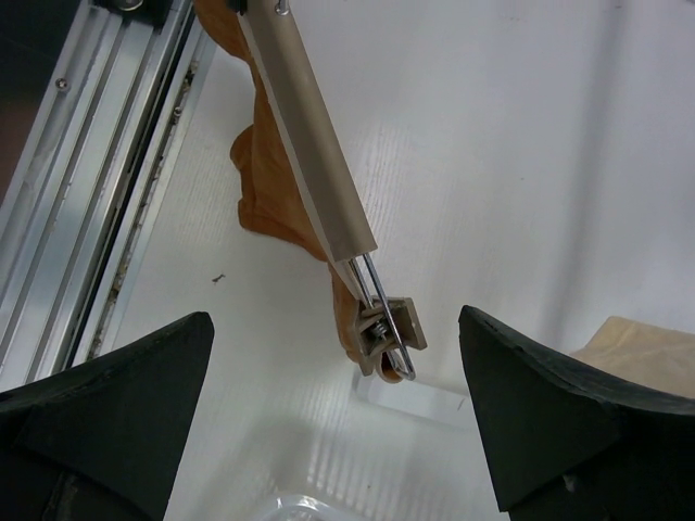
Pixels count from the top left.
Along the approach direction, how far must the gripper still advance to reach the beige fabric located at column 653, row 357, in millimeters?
42 mm

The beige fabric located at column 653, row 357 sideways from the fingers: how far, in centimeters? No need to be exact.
Right by 19 cm

